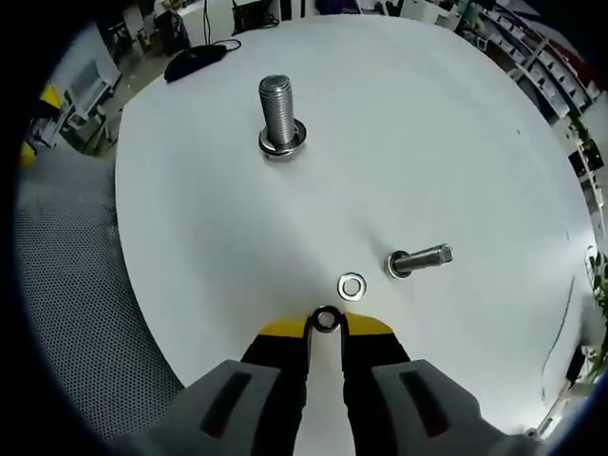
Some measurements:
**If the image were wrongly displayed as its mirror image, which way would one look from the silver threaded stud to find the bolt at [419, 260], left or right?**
left

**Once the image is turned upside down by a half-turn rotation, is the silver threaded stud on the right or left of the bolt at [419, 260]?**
right

